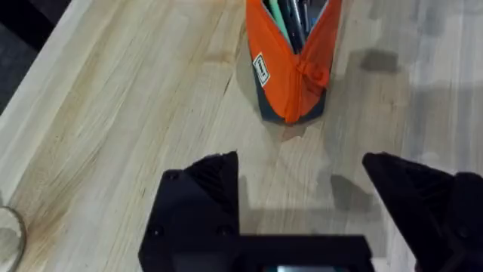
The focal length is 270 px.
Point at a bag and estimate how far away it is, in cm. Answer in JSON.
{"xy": [292, 74], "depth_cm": 27.9}
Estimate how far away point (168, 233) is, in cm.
12.7
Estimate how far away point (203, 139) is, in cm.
35.4
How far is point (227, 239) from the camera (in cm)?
11.6
